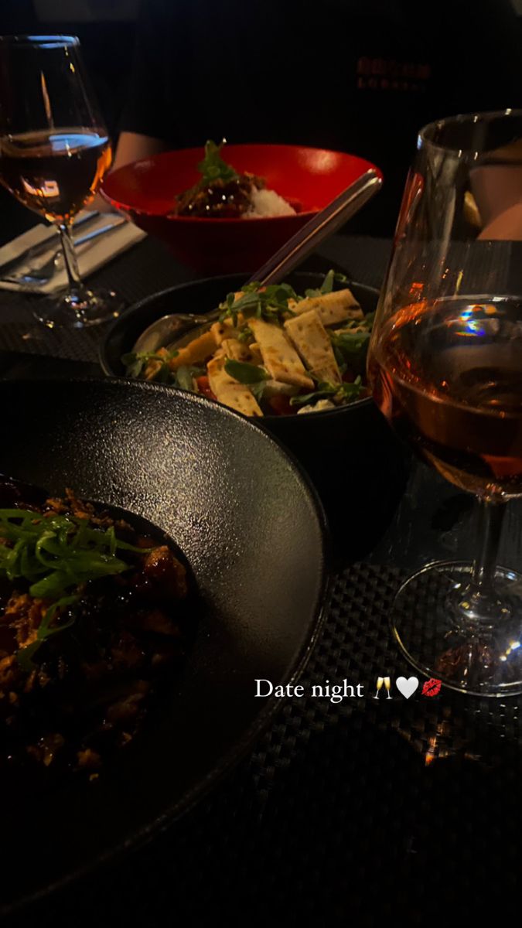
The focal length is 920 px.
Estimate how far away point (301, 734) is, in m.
0.37
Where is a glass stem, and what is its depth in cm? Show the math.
Position in the image: (482, 578)
Edges: (474, 632), (493, 502)
Size in the image = sqrt((493 - 474)^2 + (632 - 502)^2) = 131 px
Real size ≈ 6.0 cm
Depth = focal length * real size / size in the image = 920 * 6.0 / 131 = 42.1 cm
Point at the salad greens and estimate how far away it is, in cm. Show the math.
Position in the image: (255, 361)
Edges: (121, 359), (369, 335)
Size in the image = sqrt((369 - 121)^2 + (359 - 335)^2) = 249 px
Real size ≈ 14.5 cm
Depth = focal length * real size / size in the image = 920 * 14.5 / 249 = 53.6 cm
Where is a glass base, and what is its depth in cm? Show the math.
Position in the image: (79, 309)
Edges: (33, 315), (123, 303)
Size in the image = sqrt((123 - 33)^2 + (315 - 303)^2) = 91 px
Real size ≈ 6.7 cm
Depth = focal length * real size / size in the image = 920 * 6.7 / 91 = 67.7 cm
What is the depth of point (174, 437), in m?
0.43
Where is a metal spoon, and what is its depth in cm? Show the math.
Position in the image: (274, 263)
Edges: (137, 352), (382, 181)
Size in the image = sqrt((382 - 137)^2 + (352 - 181)^2) = 299 px
Real size ≈ 20.0 cm
Depth = focal length * real size / size in the image = 920 * 20.0 / 299 = 61.5 cm
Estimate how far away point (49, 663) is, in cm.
34.3
